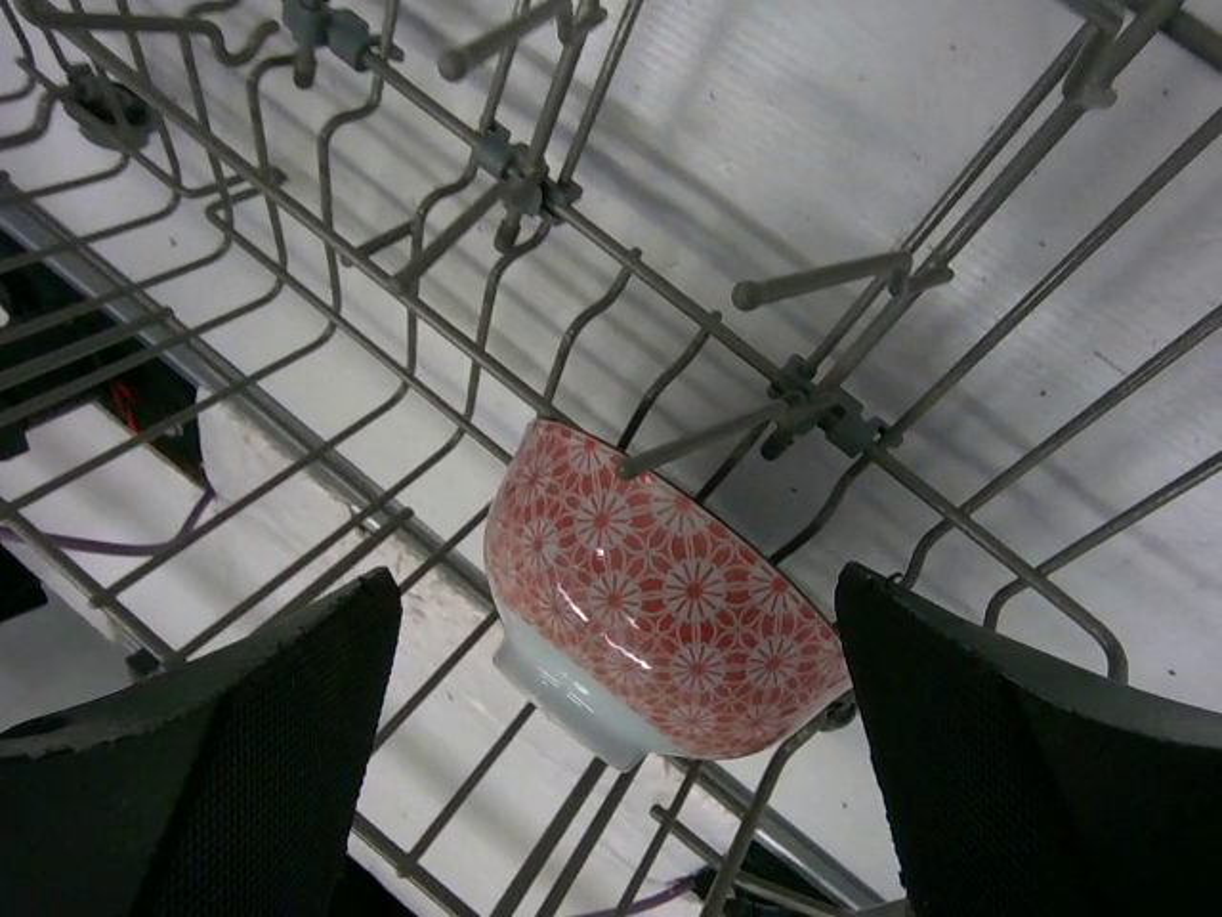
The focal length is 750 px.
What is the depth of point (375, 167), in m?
0.292
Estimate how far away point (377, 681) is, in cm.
13.3
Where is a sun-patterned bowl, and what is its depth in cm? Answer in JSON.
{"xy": [655, 635], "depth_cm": 16.9}
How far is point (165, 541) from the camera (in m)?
0.629
